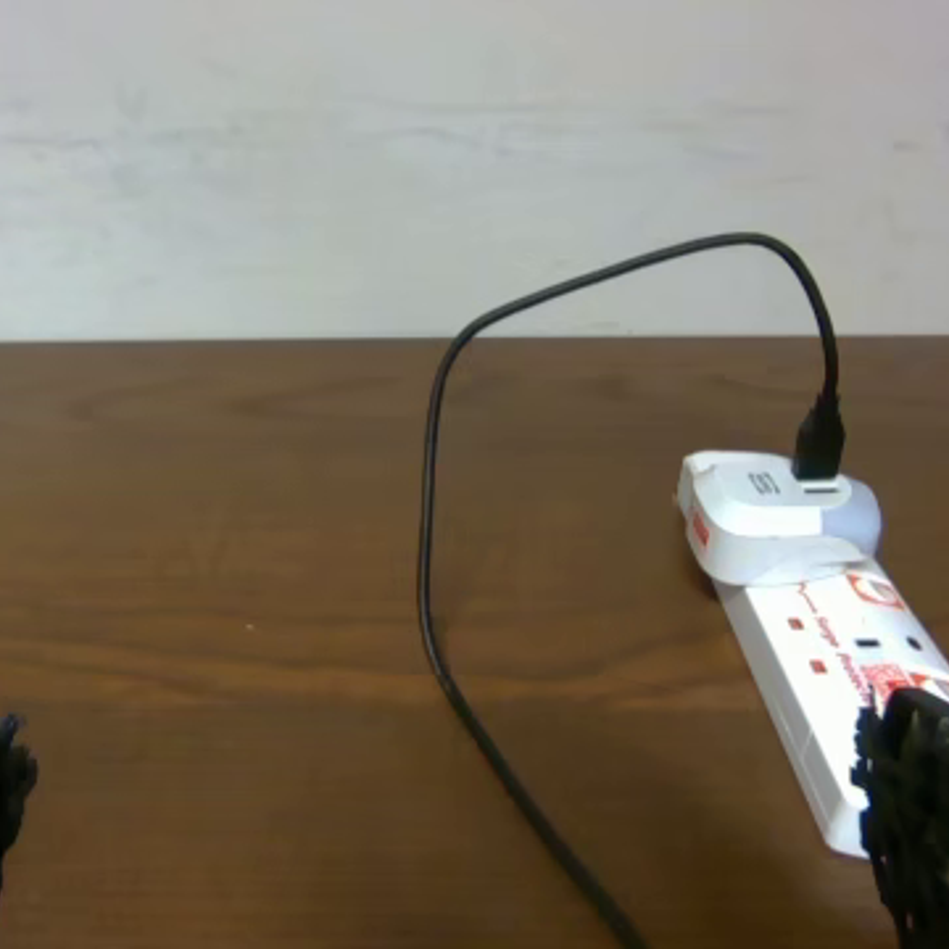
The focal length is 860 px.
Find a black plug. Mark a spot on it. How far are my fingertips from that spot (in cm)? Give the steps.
Where the fingertips would meet: pixel (419, 784), depth ≈ 9.5 cm
Black plug: pixel (818, 446), depth ≈ 33.8 cm
Forward = object depth − fingertip depth = 33.8 − 9.5 = 24.3 cm
Right of the fingertips ≈ 15.8 cm
Down from the fingertips ≈ -4.4 cm
Straight-line distance = √(forward² + right² + down²) = √(24.3² + 15.8² + (-4.4)²) = 29.3 cm
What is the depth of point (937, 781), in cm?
8.2
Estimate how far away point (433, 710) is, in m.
0.317
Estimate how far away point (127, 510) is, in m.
0.438
